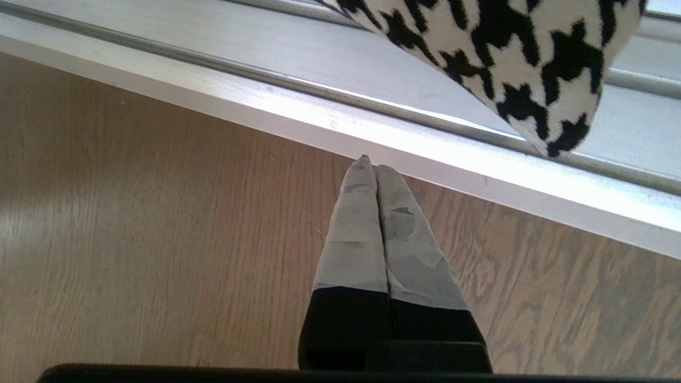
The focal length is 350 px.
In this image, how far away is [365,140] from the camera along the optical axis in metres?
0.208

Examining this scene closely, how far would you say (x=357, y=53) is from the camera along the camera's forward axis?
0.645 ft

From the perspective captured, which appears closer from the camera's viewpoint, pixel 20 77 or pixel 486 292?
pixel 486 292

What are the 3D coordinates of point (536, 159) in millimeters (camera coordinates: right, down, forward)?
(102, -17, 180)

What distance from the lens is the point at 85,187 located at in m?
0.361

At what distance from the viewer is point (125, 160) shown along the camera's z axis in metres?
0.342

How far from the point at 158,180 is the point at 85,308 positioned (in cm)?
18.7

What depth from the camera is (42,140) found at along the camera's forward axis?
36.7 centimetres

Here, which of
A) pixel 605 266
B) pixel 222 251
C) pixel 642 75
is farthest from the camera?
pixel 222 251

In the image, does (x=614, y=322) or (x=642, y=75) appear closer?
(x=642, y=75)

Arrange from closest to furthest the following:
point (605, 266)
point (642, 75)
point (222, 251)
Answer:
point (642, 75) → point (605, 266) → point (222, 251)

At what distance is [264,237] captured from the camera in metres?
0.313

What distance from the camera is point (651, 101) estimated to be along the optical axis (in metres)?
0.163

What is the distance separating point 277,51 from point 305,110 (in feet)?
0.127

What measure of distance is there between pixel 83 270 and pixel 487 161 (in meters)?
0.423

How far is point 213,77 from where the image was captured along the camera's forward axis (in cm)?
22.3

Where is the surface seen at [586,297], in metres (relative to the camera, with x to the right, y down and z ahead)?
(0.178, 0.077, 0.248)

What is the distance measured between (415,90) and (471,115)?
3.3 centimetres

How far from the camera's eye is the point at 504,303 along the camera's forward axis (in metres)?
0.265

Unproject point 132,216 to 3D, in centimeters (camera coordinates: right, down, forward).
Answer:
(-21.0, 2.6, 35.0)

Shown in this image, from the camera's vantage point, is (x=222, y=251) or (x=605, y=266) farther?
(x=222, y=251)

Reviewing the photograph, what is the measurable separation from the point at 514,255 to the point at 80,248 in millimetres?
429

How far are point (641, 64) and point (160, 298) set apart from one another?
1.365ft
